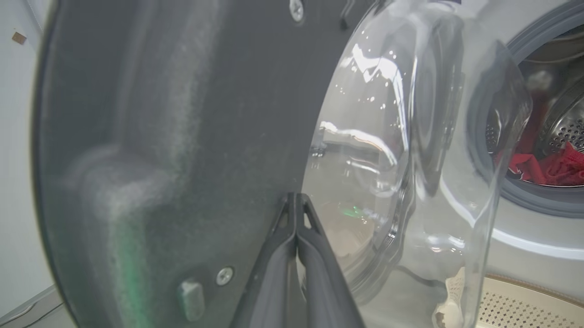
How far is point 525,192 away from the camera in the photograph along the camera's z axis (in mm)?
356

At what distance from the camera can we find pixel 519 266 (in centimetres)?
38.5

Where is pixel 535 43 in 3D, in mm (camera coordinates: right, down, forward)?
(307, -143, 262)

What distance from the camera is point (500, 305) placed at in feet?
1.293

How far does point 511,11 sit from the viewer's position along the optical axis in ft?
0.852

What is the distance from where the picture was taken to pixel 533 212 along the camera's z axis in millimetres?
354

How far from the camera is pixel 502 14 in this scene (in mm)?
266

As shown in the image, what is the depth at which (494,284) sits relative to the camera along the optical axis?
0.401m

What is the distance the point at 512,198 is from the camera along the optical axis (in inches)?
14.44

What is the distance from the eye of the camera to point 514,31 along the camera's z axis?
0.877 feet
